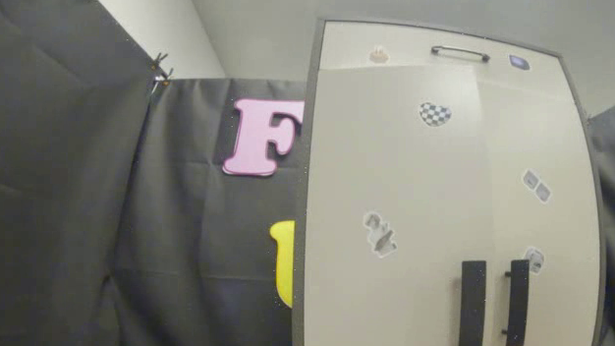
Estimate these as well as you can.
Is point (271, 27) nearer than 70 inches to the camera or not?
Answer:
no
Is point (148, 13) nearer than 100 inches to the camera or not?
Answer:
yes
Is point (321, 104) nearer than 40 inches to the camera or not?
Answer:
yes
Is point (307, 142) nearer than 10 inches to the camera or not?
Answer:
no
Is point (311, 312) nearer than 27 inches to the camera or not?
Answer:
yes
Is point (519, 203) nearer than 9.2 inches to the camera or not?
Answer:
no
